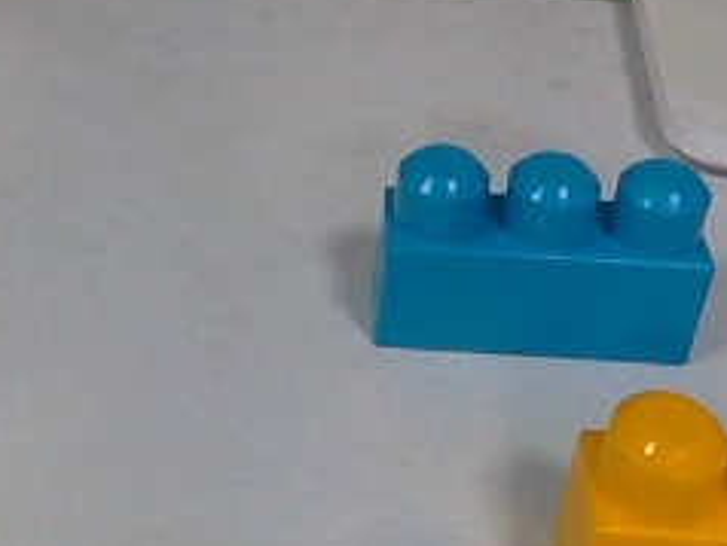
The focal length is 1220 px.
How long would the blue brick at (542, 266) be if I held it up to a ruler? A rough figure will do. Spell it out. ninety-seven millimetres
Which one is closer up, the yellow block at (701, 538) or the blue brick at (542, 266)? the yellow block
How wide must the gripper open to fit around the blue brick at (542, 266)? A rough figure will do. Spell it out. sixty-three millimetres
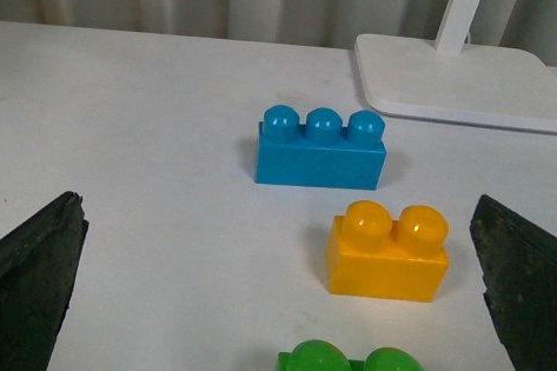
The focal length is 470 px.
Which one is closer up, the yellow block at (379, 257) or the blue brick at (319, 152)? the yellow block
